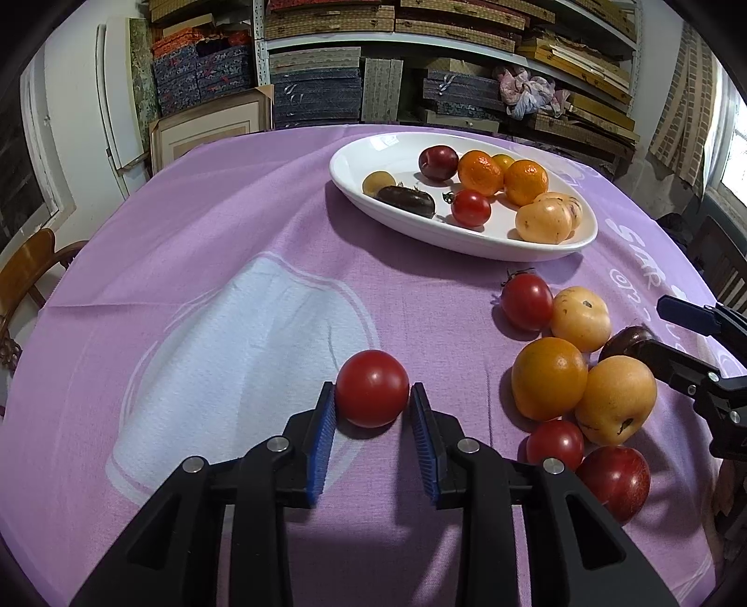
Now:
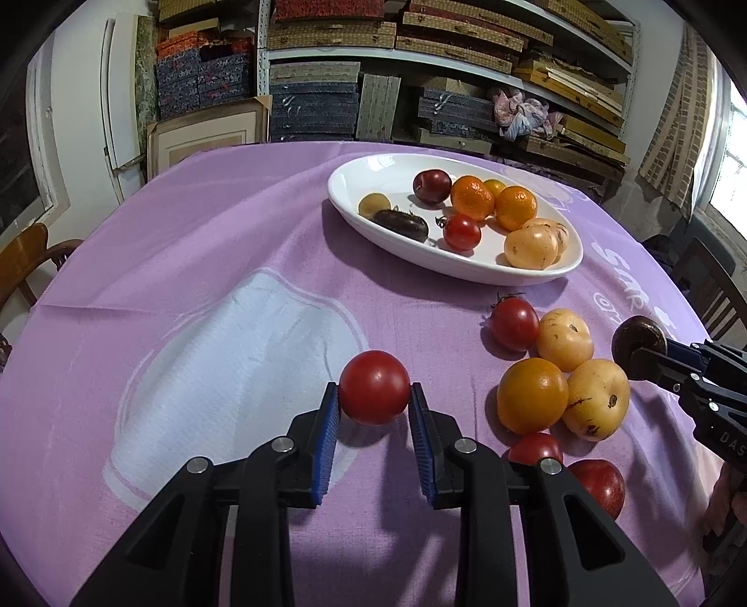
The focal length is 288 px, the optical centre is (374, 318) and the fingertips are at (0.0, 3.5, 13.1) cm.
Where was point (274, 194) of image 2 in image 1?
[277, 178]
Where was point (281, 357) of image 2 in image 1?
[284, 343]
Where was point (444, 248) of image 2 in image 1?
[452, 223]
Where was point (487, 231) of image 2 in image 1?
[497, 207]
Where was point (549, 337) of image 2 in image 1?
[564, 315]
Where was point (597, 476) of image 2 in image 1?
[623, 465]
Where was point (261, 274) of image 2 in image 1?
[262, 259]
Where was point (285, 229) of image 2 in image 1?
[288, 212]
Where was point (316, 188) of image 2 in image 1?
[321, 170]
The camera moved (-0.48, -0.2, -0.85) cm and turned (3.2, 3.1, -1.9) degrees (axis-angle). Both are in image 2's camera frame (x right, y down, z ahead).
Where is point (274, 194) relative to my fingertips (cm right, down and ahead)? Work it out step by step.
Same point in image 1: (277, 178)
Lens distortion: too large to triangulate
Estimated depth ≈ 27.3 cm
Right of the camera ≈ -10.7 cm
Down from the camera ≈ -13.2 cm
Offset = (right, down, depth) - fingertips = (-10.7, -13.2, 27.3) - (0.0, 3.5, 13.1) = (-10.7, -16.7, 14.2) cm
Would closing now pinch that exact spot? no
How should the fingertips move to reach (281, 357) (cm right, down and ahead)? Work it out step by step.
Same point in image 1: (284, 343)
Lens distortion: small
With the camera's turn undone = (284, 343) rotated by (-3.2, -3.1, 1.9) degrees = (265, 357)
Shift in x = 265 - 281 = -16 px
Pixels from centre = 265 - 374 = -109 px
Depth = (focal length * move right - pixels from centre * move ahead) / shift = (288 * (-0.48) - (-109) * (-0.85)) / (-16) = (-138.24 - 92.65) / (-16) = -230.89 / (-16) = 14.4 cm
Right of the camera ≈ -4.9 cm
Down from the camera ≈ 2.1 cm
Offset = (right, down, depth) - fingertips = (-4.9, 2.1, 14.4) - (0.0, 3.5, 13.1) = (-4.9, -1.4, 1.3) cm
Would closing now pinch that exact spot? no
